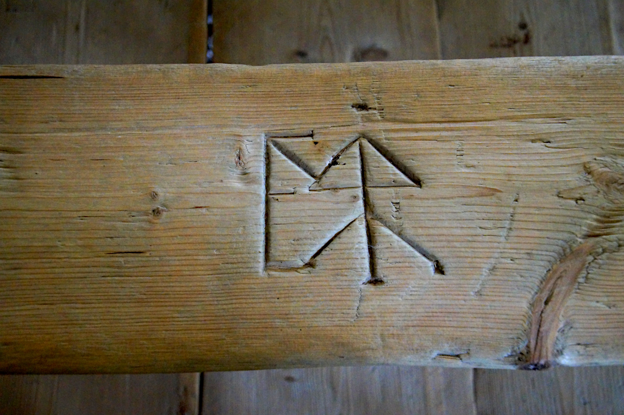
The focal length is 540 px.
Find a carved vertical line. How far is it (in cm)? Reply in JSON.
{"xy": [365, 216], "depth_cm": 31.7}
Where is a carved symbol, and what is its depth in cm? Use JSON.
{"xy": [328, 199], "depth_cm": 31.9}
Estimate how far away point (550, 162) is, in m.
0.32
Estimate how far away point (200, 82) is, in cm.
33.4
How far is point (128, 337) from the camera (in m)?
0.30
